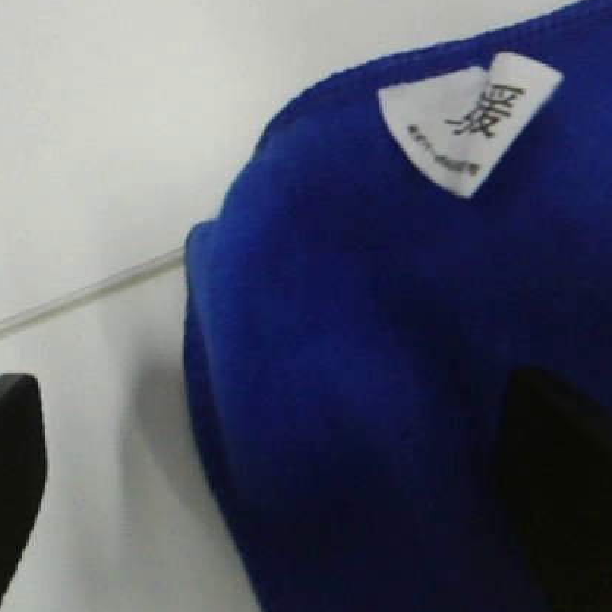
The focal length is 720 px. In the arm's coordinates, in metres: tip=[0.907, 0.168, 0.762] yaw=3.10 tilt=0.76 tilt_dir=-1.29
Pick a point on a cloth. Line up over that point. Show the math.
Cloth: pixel (419, 382)
Going straight down, the gripper lands at: (288, 429)
Error right in the image ≈ 0.024 m
Error up in the image ≈ 0.008 m
Image right, in the arm's axes = (cos(yaw), sin(yaw)) = (cos(3.10), sin(3.10)) = (-0.999, 0.042)
Image up, in the arm's axes = (-sin(yaw), cos(yaw)) = (-0.042, -0.999)
Move = error right * image right + error up * image up = 0.024 * (-0.999, 0.042) + 0.008 * (-0.042, -0.999) = (-0.024, -0.007) m
Target = tip + move = (0.907, 0.168) + (-0.024, -0.007) = (0.883, 0.161) m
Length of the move = sqrt((-0.024)^2 + (-0.007)^2) = 0.025 m
Lined up before the move (within 0.02 m)? 0.025 >= 0.02, so no
